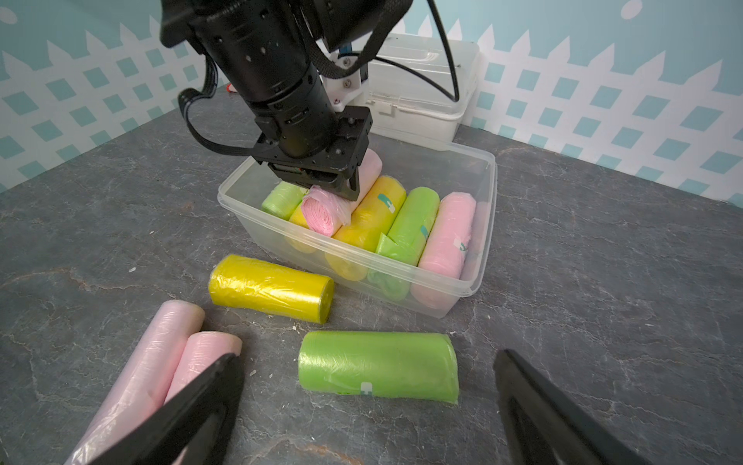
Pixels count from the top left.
Should a stitched panorama frame go on the right or left edge to reveal more space on the pink roll at pixel (326, 209)'s side of the gripper?
=> left
Picture a shutter sliding up over the image from the bottom. Which gets covered first: the pink roll at pixel (326, 209) or the green roll at pixel (349, 362)?
=> the green roll
With y measured upward from the image's bottom edge, is the y of the pink roll at pixel (326, 209) less than the y of the yellow roll at pixel (249, 283)?
=> no
